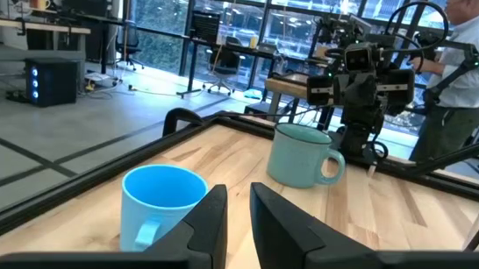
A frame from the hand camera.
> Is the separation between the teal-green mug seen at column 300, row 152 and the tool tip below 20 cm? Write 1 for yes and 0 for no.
0
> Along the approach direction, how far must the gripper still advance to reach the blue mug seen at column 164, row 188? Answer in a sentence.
The forward offset of the blue mug seen at column 164, row 188 from the gripper's fingertips along the gripper's axis is 19.6 cm.
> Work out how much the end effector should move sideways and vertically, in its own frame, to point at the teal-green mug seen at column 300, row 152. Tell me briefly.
The gripper should go 14.8 cm right and 12.8 cm down.
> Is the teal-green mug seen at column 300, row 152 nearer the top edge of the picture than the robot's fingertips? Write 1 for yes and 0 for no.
1.
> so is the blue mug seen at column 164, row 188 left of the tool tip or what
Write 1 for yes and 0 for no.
1
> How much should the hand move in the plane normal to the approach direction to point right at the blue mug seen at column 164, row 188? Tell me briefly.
Go 6.4 cm left and 10.3 cm down.
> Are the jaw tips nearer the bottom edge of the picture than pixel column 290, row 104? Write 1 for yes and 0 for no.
1.
